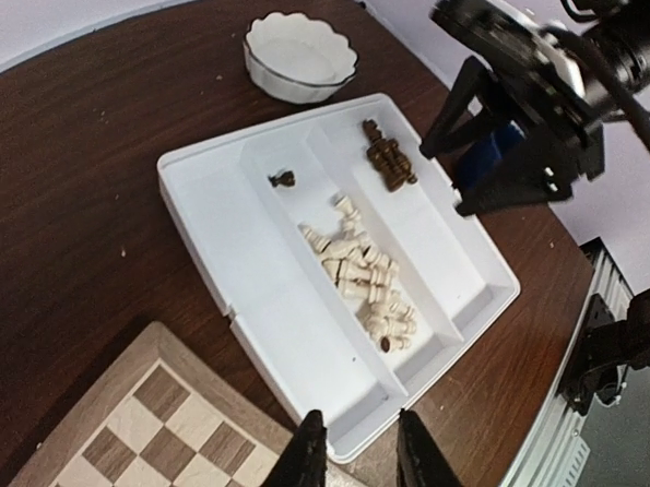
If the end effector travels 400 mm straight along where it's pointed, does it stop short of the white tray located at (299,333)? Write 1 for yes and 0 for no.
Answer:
0
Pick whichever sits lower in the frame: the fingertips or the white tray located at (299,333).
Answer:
the fingertips
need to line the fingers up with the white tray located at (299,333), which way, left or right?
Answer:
left
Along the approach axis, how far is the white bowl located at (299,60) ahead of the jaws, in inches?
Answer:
16.1
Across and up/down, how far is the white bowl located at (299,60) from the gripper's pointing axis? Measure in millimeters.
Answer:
left: 80; up: 112
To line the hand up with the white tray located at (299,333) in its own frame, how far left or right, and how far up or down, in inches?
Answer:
left: 2.1; down: 4.3
